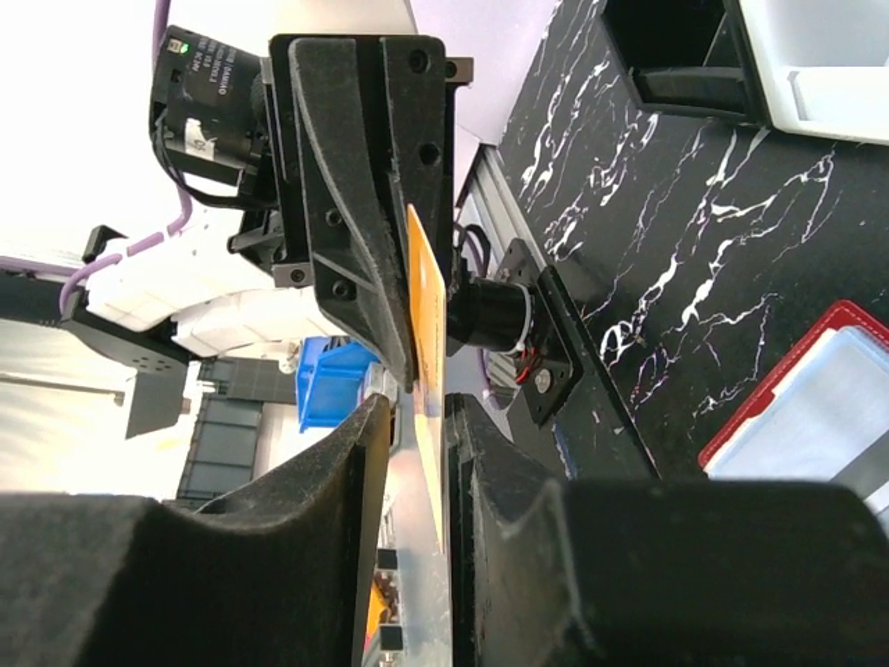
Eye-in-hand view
Operator: In 3D, how far are the fingertips from the red card holder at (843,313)?
Robot: 19.1 centimeters
Operator: How far ahead, along the approach direction, is the tan-orange card from the gripper fingers?
Robot: 2.3 centimeters
